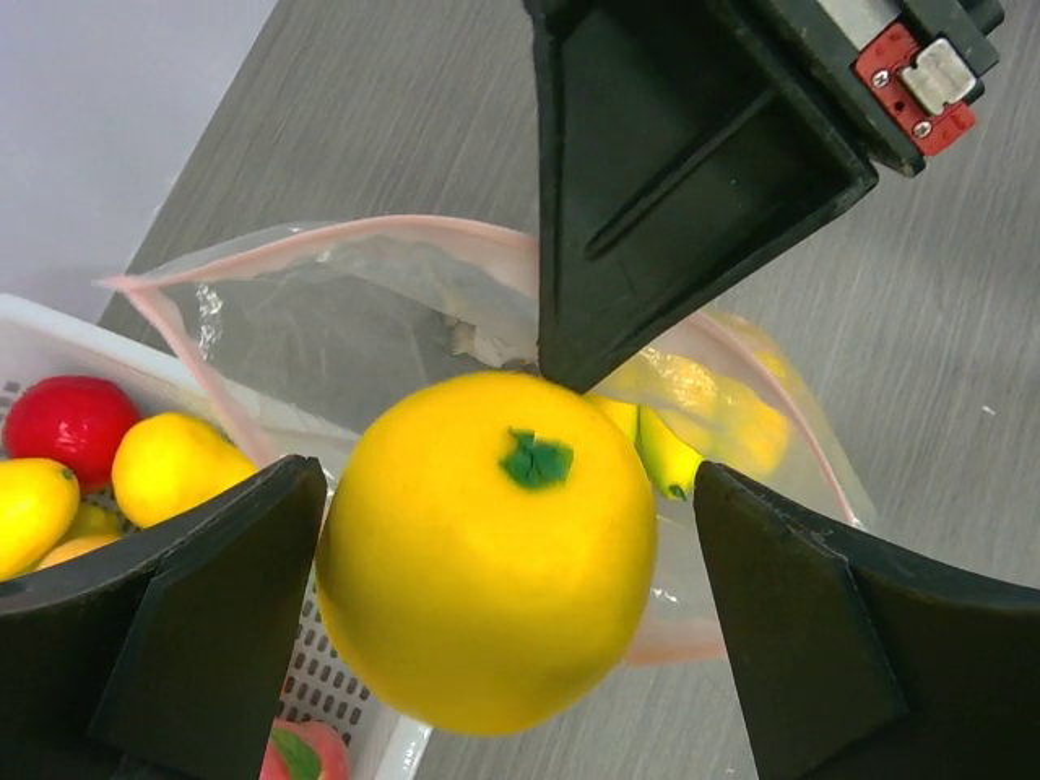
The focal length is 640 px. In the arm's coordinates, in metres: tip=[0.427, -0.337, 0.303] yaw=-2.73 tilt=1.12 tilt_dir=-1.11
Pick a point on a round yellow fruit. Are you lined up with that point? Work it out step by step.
Round yellow fruit: pixel (489, 543)
Going straight down, the gripper lands at: (507, 471)
Gap right in the image ~ -0.001 m
Gap up in the image ~ -0.016 m
Image right, in the arm's axes = (cos(yaw), sin(yaw)) = (cos(-2.73), sin(-2.73)) = (-0.916, -0.400)
Image up, in the arm's axes = (-sin(yaw), cos(yaw)) = (0.400, -0.916)
Move = gap right * image right + gap up * image up = -0.001 * (-0.916, -0.400) + (-0.016) * (0.400, -0.916) = (-0.005, 0.015) m
Target = tip + move = (0.427, -0.337) + (-0.005, 0.015) = (0.422, -0.322) m
Length of the move = sqrt((-0.005)**2 + 0.015**2) = 0.016 m
Lined up (within 0.02 m)? 0.016 < 0.02, so yes
